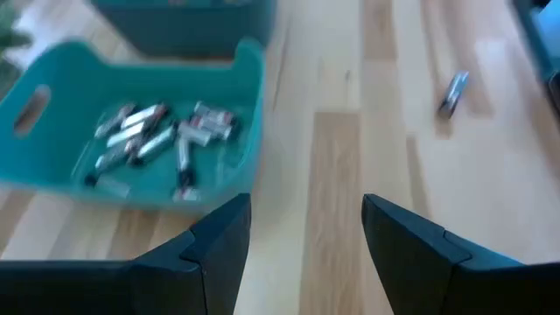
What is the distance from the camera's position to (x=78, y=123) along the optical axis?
276 millimetres

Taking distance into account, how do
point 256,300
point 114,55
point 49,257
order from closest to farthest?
point 256,300, point 49,257, point 114,55

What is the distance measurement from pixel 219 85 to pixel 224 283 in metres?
0.238

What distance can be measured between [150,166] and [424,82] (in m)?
0.294

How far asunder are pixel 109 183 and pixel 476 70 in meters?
0.392

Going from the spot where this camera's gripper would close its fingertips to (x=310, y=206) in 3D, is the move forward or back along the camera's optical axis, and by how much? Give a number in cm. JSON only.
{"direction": "forward", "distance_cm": 13.6}

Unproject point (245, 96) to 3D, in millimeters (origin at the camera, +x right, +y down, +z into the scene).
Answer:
(-37, -64, 285)

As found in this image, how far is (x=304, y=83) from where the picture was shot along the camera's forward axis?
0.311 meters

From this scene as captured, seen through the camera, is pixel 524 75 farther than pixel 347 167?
Yes

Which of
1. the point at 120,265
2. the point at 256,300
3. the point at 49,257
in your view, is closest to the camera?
the point at 120,265

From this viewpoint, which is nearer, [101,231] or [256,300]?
[256,300]

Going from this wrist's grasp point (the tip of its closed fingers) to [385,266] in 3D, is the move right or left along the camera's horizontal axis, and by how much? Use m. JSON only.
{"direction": "right", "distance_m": 0.022}

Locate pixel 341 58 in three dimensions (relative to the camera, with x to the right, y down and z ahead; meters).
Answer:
(0.068, -0.118, 0.325)

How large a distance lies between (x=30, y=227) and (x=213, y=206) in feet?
0.648

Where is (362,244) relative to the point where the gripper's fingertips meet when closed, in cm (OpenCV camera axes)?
(5.4, 4.8, 11.8)

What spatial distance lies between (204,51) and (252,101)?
0.346ft

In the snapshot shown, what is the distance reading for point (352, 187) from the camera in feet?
0.822

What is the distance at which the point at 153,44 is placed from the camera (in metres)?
0.331

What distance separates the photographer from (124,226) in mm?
249

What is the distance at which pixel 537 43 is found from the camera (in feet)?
1.031

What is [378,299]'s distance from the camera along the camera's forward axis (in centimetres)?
20.8

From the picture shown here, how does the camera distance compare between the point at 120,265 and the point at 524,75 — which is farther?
the point at 524,75

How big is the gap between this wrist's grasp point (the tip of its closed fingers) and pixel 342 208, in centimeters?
14.1

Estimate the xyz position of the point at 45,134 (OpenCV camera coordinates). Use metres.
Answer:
(-0.209, -0.023, 0.247)

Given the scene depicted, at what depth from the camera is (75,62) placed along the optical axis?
0.263m

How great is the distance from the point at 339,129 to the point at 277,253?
131mm

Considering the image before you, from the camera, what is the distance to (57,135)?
25.7 centimetres
